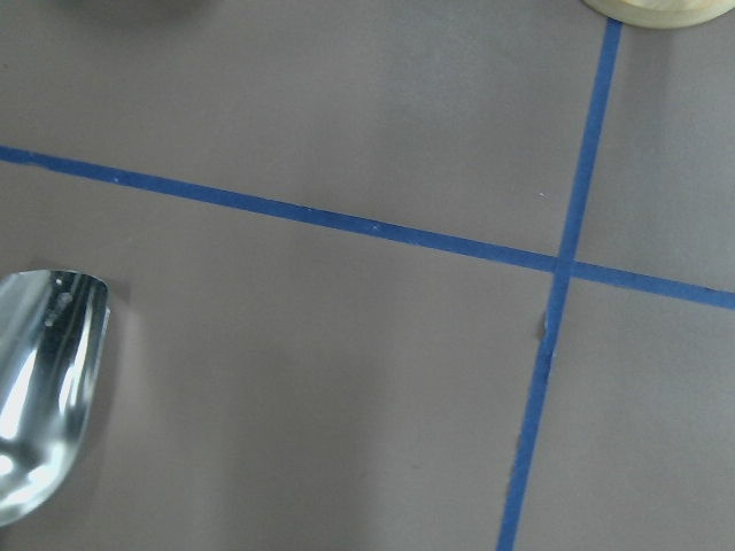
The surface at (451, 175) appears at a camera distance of 33 centimetres.
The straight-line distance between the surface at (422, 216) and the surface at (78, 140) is 23 centimetres.
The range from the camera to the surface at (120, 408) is 33 centimetres.
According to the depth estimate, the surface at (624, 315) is 32 centimetres from the camera.
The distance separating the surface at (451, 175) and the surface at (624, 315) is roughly 14 centimetres.
